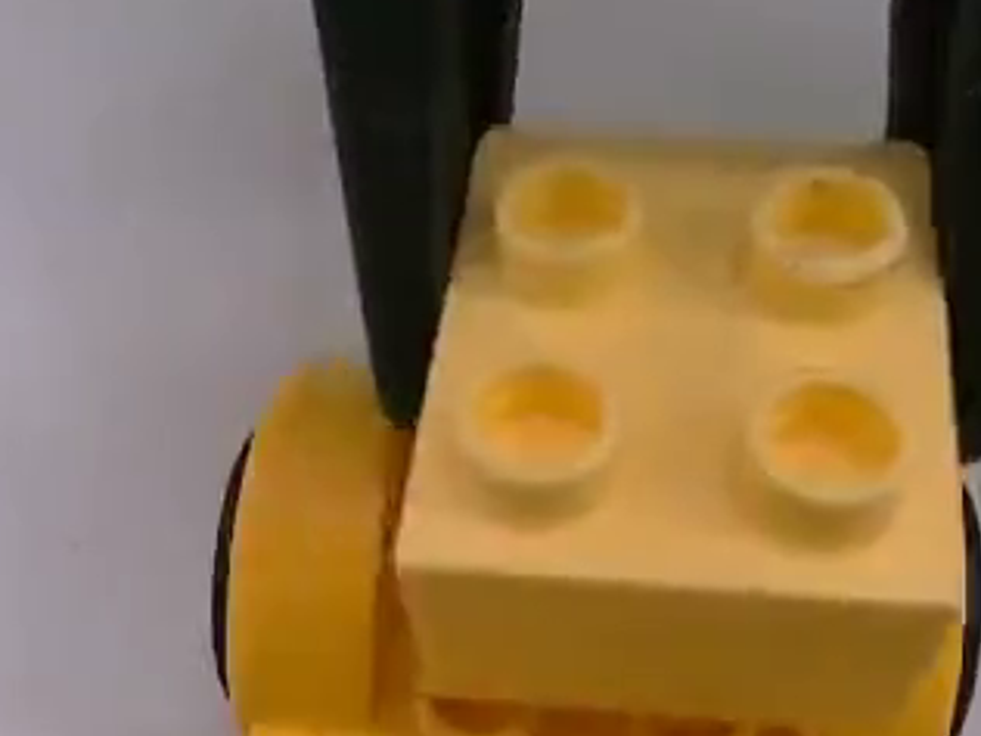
**Quick one: depth of the pale yellow brick at (x=687, y=352) (inches)?**
I'd say 3 inches.

